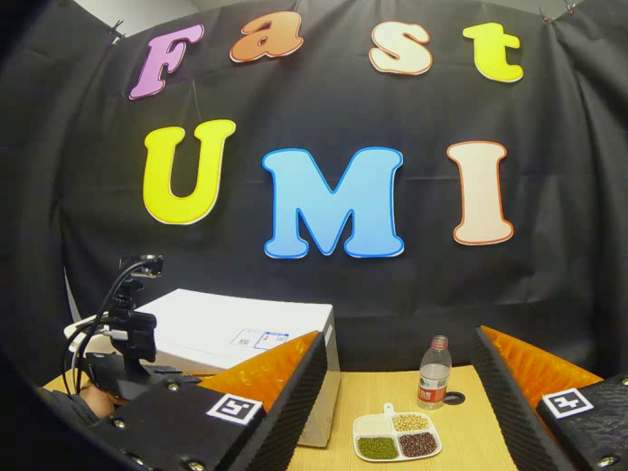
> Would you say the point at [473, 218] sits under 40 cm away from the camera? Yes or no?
No.
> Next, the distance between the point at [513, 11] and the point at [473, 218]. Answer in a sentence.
Measured in 3D, the distance from the point at [513, 11] to the point at [473, 218] is 86.8 cm.
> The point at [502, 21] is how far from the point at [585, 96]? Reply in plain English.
Straight-line distance, the point at [585, 96] to the point at [502, 21]: 40.1 cm.
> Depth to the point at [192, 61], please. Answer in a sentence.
The picture puts the point at [192, 61] at a depth of 69.1 cm.
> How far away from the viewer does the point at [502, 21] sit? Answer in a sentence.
The point at [502, 21] has a depth from the camera of 52.5 cm.
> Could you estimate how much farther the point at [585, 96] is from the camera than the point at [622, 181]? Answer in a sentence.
The point at [585, 96] is farther from the camera than the point at [622, 181] by 5.9 cm.
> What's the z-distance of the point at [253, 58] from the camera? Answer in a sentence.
The estimated depth of the point at [253, 58] from the camera is 66.7 cm.
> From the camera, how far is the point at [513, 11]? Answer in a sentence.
The range from the camera to the point at [513, 11] is 50.3 cm.
